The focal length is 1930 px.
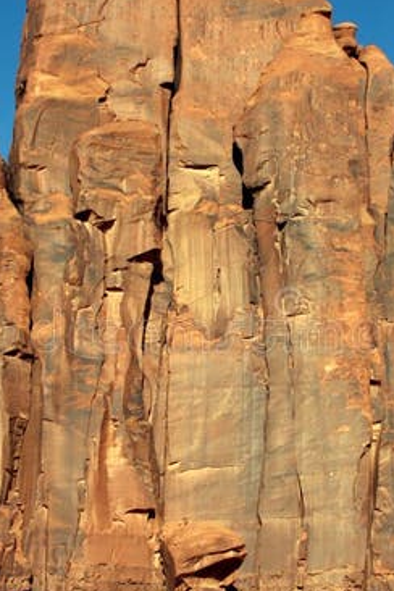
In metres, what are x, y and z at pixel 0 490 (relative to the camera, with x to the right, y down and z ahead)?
(-6.52, 6.46, 64.17)

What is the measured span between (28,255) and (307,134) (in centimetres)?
1079

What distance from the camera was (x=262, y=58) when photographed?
7304 centimetres

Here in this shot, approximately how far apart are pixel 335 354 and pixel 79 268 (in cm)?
936

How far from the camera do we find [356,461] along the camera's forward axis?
65142 millimetres

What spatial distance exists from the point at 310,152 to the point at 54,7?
1171 centimetres

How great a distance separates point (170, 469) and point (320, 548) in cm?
610

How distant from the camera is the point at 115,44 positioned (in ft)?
236

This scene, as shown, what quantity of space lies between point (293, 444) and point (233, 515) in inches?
125

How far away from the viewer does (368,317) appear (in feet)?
220

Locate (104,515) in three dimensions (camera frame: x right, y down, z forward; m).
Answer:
(-3.15, 7.47, 65.44)

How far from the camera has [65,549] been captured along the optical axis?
6481cm

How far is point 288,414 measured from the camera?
6624 cm

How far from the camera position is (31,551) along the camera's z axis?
64634mm

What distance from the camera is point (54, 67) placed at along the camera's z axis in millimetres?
71095

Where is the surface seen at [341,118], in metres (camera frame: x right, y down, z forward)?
(5.17, -6.32, 69.17)

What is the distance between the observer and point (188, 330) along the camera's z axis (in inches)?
2679

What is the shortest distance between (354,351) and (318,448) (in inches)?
143
